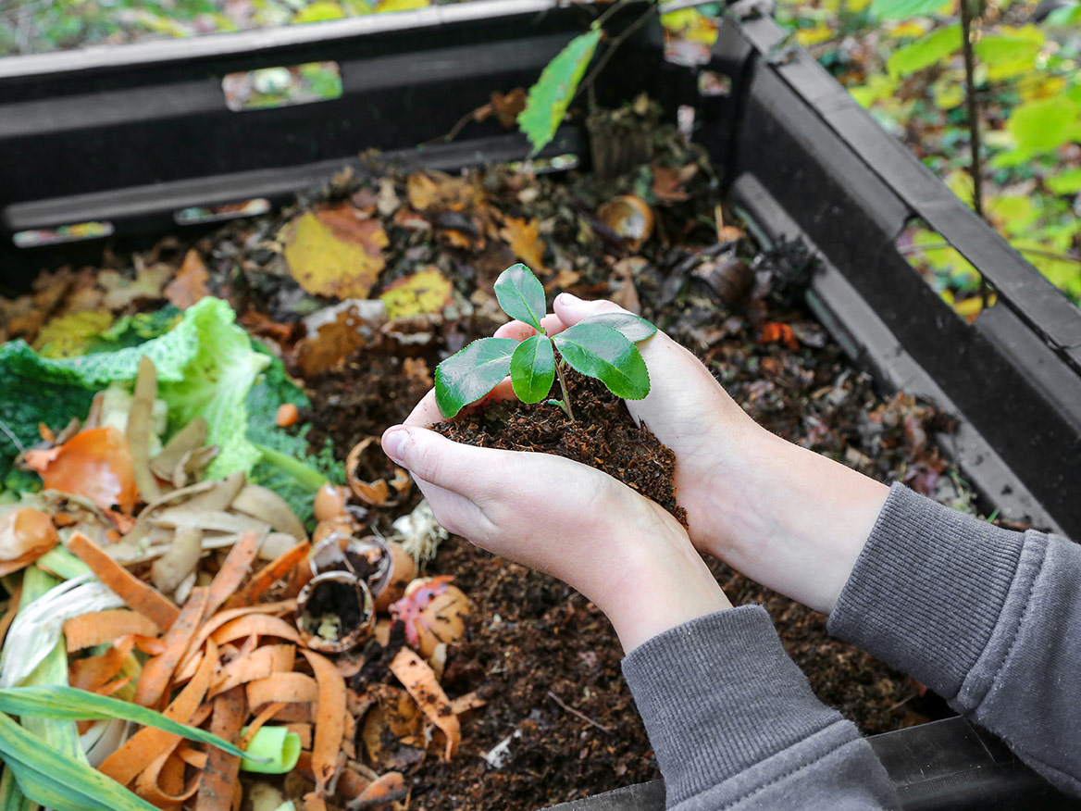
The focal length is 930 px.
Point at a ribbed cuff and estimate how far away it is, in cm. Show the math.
Position in the image: (926, 591)
Opposite edges: (896, 667), (959, 513)
Size in pixels = √((959 − 896)² + (667 − 513)²) = 166 px
Actual size ≈ 7.5 cm
Distance from the camera = focal length × actual size ÷ size in pixels = 930 × 7.5 ÷ 166 = 42.0 cm
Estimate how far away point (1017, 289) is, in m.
0.55
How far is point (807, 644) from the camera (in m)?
0.54
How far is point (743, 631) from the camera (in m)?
0.40
